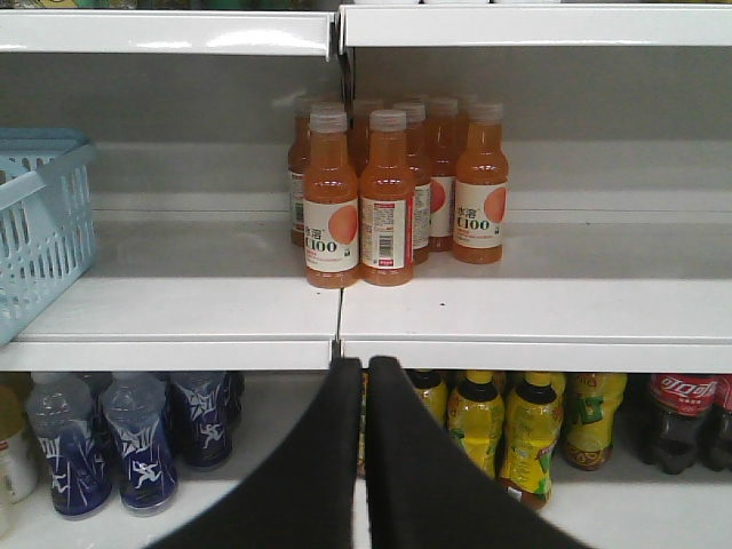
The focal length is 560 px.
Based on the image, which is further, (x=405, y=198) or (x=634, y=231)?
(x=634, y=231)

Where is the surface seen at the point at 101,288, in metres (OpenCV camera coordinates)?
(-0.303, 0.036, 0.655)

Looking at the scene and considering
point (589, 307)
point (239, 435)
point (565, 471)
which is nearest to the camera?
point (589, 307)

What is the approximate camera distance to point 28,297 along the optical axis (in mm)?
569

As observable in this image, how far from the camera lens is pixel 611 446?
0.79 meters

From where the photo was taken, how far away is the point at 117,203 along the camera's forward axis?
2.839 feet

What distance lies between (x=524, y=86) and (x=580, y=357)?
42.0cm

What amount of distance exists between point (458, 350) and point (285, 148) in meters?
0.43

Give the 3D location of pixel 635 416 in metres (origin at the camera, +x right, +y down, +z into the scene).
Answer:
(0.410, 0.242, 0.863)

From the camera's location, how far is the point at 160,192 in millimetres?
859

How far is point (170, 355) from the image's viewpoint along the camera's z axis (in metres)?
0.56

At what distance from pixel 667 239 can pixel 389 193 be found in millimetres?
438

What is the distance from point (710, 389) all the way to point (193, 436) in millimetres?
681

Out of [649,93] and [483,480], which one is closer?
[483,480]

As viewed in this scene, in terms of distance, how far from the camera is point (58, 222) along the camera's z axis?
61.6 cm

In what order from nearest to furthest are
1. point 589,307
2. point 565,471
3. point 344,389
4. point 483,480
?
1. point 483,480
2. point 344,389
3. point 589,307
4. point 565,471

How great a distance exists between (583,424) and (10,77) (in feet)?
3.03

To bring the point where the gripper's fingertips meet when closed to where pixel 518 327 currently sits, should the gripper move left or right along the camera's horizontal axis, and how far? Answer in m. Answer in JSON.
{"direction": "right", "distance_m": 0.156}

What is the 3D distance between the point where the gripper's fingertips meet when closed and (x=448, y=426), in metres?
0.62

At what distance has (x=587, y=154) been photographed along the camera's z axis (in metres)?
0.84

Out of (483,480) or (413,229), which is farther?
(413,229)

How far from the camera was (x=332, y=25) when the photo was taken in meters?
0.45

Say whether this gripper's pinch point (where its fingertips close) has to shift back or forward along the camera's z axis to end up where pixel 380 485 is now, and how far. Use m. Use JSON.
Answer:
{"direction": "back", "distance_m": 0.034}

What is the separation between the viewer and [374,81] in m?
0.81

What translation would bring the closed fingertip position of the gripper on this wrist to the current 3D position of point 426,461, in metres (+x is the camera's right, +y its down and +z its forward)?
(0.008, -0.002, -0.043)

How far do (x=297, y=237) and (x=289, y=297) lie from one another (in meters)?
0.15

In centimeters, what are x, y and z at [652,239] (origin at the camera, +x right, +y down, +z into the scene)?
(40.3, -2.5, 79.8)
